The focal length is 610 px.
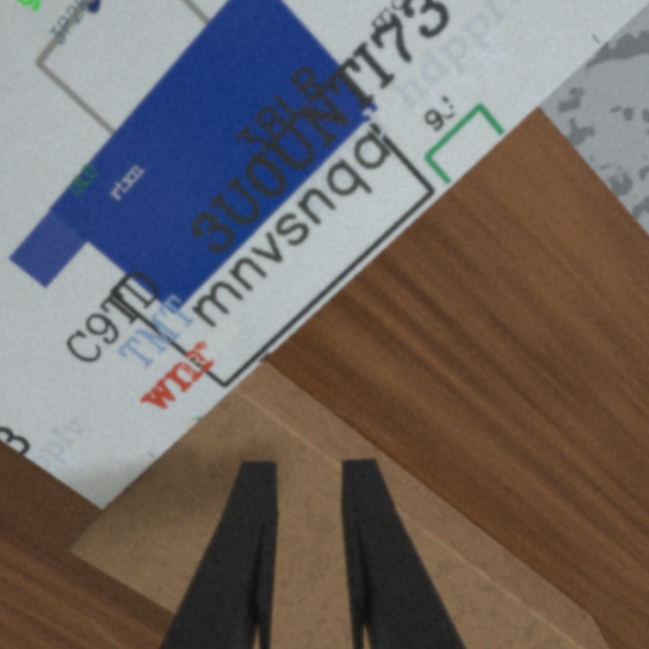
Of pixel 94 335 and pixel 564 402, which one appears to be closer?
pixel 94 335

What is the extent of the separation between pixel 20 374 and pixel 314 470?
0.06 metres

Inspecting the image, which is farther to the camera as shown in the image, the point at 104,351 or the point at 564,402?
the point at 564,402

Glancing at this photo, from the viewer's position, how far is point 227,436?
0.431ft

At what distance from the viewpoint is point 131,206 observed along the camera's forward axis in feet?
0.35

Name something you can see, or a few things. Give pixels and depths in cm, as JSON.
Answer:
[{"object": "box", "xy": [310, 550], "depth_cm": 14.5}]

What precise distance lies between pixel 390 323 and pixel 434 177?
0.05 metres

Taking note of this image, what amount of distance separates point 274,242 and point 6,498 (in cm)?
11.1

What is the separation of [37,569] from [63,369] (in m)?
0.09

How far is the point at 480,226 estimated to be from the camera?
13.8cm

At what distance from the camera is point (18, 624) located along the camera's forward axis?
180 mm

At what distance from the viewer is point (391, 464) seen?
15.9cm

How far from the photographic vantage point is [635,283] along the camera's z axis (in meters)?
0.14

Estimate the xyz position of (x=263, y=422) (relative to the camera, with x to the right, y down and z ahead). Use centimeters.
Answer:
(-1.3, 2.1, 13.0)

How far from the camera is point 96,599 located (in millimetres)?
178

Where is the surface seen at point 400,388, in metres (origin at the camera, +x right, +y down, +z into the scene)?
(0.019, 0.016, 0.154)

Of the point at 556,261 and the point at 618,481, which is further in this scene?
the point at 618,481

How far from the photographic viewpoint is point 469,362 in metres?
0.15
